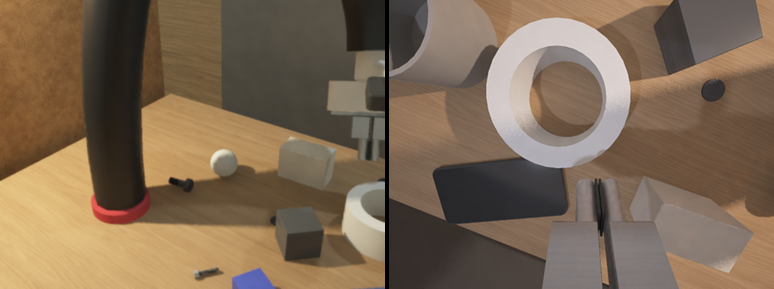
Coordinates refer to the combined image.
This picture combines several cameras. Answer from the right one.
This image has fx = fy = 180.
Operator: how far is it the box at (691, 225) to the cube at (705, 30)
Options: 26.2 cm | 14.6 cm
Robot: 14.6 cm
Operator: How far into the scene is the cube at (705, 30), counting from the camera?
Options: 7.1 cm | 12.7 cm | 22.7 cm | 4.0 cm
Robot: 12.7 cm
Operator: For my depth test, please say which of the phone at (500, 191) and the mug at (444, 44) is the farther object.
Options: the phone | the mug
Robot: the phone
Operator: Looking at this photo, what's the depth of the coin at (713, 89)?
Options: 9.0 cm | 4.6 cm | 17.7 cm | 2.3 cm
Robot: 17.7 cm
